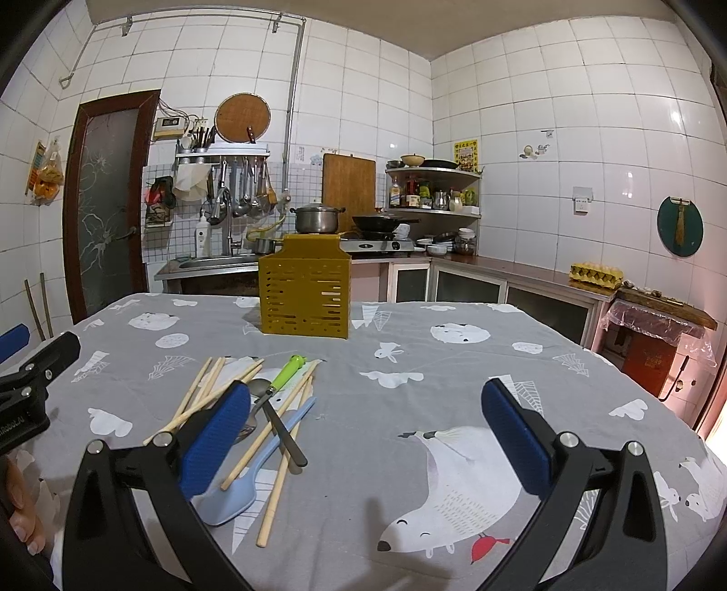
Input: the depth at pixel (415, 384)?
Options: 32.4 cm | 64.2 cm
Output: 32.4 cm
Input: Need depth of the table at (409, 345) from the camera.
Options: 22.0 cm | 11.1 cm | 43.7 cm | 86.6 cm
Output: 43.7 cm
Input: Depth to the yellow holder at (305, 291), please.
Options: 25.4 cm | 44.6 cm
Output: 44.6 cm
